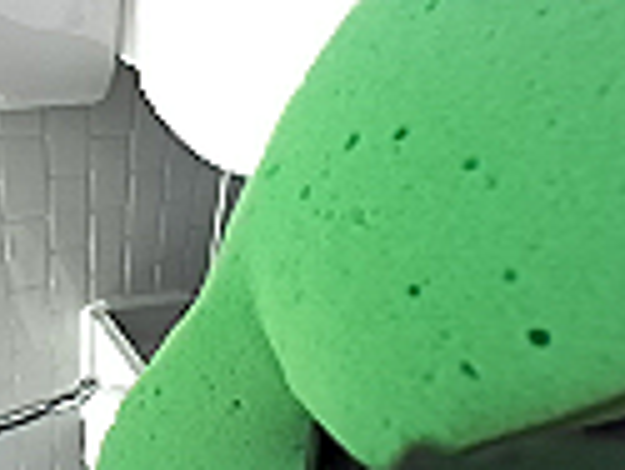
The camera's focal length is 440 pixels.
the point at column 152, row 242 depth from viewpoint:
39.1 inches
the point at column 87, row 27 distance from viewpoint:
22.1 inches
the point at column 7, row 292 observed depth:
32.3 inches
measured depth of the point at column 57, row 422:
40.7 inches
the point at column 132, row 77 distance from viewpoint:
31.4 inches
